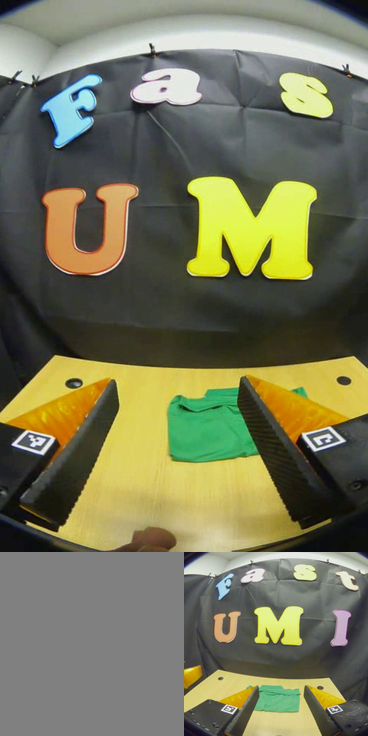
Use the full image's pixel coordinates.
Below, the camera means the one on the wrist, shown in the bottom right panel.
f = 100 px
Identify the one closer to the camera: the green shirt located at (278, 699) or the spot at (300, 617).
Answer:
the green shirt located at (278, 699)
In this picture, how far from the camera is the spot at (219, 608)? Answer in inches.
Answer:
27.4 in
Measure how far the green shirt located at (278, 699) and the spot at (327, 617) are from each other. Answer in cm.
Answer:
73.3 cm
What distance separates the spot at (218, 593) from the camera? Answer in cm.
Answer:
66.8 cm
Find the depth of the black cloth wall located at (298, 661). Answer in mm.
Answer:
678 mm
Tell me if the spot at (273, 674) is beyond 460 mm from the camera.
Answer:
yep
